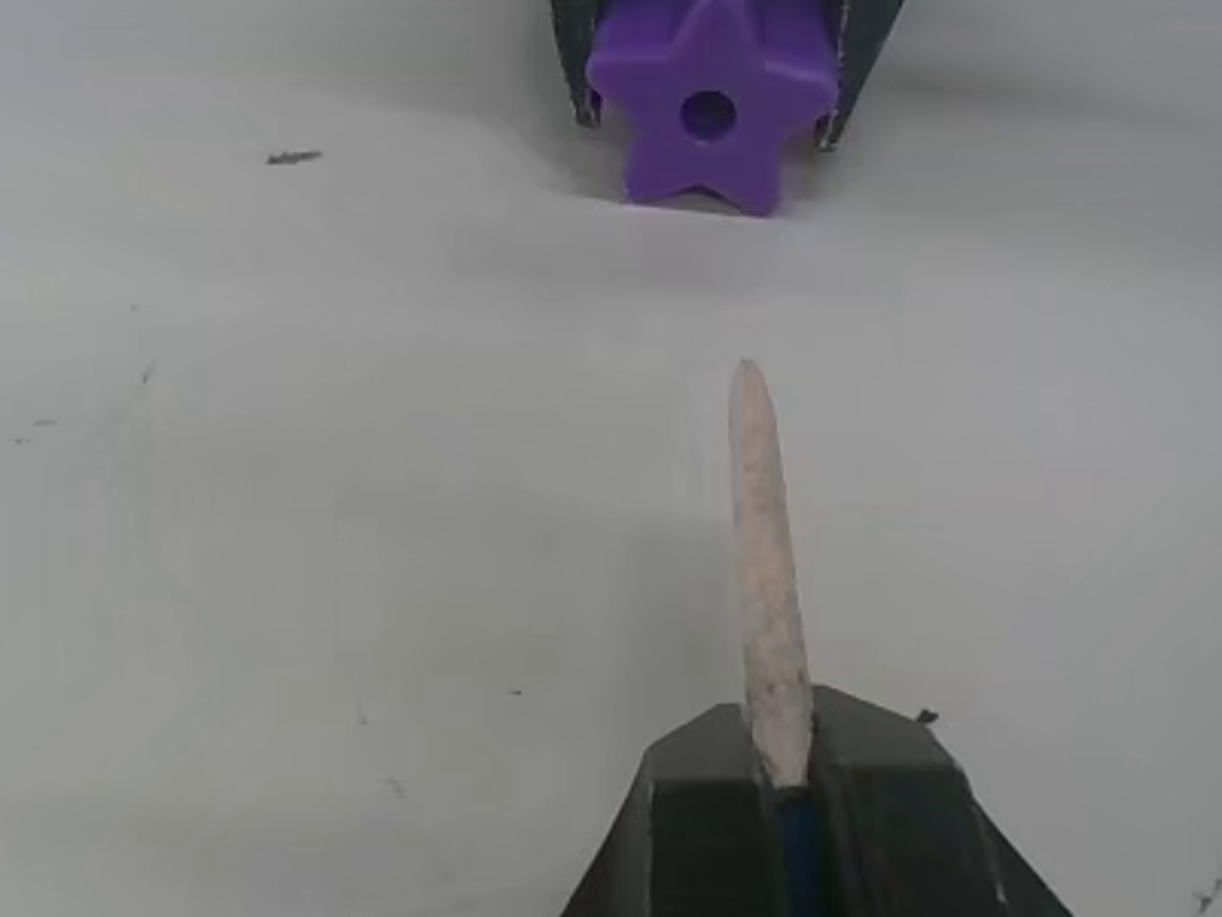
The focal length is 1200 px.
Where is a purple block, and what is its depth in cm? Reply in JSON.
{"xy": [711, 47], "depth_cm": 15.3}
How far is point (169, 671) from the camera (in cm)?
12.4
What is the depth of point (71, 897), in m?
0.110
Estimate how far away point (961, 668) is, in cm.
12.9
